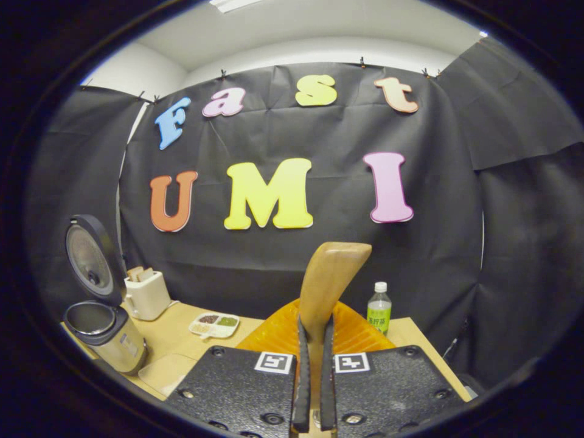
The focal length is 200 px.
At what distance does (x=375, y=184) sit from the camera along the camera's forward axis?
658 mm

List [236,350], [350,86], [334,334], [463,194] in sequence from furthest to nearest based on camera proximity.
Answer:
[350,86], [463,194], [334,334], [236,350]

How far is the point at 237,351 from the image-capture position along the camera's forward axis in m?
0.067

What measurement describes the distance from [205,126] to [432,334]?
1.576 m

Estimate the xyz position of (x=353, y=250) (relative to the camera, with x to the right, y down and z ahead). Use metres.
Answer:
(0.031, 0.018, 0.093)

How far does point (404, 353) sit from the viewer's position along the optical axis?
5.4cm

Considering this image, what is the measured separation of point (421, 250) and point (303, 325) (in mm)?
701

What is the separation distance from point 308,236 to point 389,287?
0.388 meters

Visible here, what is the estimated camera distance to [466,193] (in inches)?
21.65

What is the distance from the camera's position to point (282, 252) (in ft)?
2.377

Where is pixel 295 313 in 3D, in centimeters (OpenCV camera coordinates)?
(0.1, 7.2, 11.6)

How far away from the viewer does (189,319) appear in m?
0.566

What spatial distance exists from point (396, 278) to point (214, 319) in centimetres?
70.3

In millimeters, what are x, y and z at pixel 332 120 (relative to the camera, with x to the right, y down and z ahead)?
(161, -485, 725)

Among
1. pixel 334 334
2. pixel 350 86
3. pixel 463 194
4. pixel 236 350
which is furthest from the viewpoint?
pixel 350 86

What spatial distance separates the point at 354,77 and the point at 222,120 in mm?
712

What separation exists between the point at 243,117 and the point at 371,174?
25.43 inches

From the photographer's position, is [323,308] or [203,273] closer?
[323,308]

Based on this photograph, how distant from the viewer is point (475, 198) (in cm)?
53.3

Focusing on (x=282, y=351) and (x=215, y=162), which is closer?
(x=282, y=351)

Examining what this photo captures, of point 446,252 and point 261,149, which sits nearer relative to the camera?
point 446,252

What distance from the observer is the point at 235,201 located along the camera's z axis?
2.493 feet

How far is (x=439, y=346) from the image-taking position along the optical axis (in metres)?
0.544
